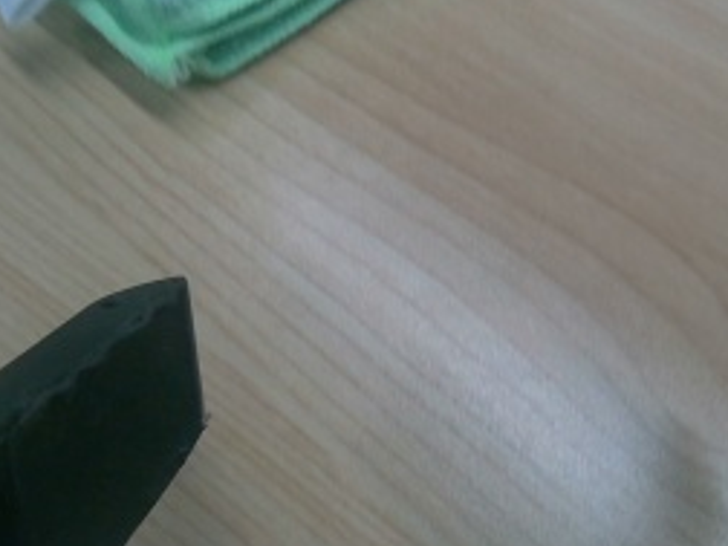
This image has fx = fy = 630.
Pick the nearer of the spot at pixel 605,507 and the spot at pixel 379,174.
the spot at pixel 605,507
What's the camera's distance to the spot at pixel 24,327?
6.0 inches
Report the point-to-point distance between the spot at pixel 24,327 and the spot at pixel 634,304.
5.4 inches
